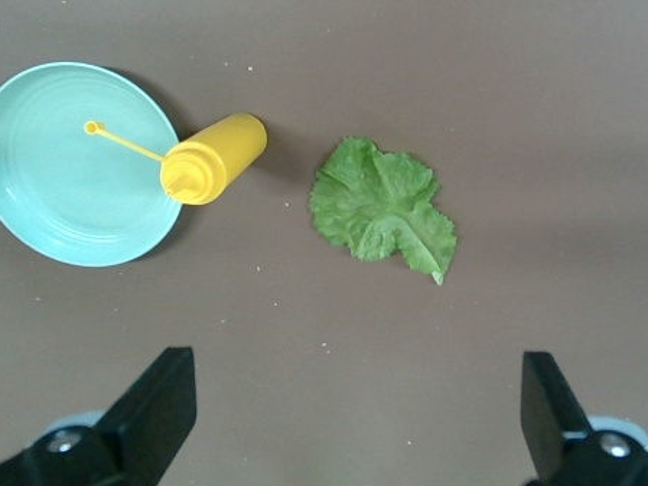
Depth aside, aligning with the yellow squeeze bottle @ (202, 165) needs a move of 0.13 metres to the left and 0.03 metres up.
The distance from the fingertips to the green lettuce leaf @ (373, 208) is 0.38 metres.
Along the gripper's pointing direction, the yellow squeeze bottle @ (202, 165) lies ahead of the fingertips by 0.24 metres.
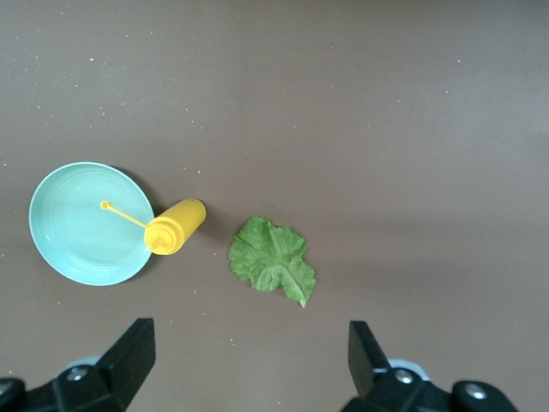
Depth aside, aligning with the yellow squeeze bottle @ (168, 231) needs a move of 0.11 metres to the left and 0.01 metres up.
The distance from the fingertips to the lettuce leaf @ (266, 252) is 0.37 metres.
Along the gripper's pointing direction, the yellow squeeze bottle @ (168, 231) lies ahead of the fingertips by 0.23 metres.
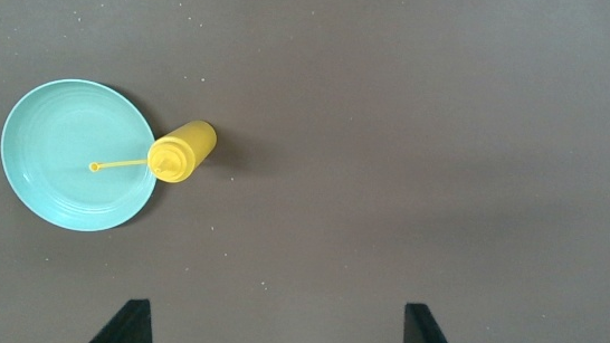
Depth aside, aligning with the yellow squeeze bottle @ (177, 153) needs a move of 0.12 metres to the left and 0.03 metres up.
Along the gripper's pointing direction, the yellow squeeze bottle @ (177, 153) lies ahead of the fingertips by 0.26 metres.
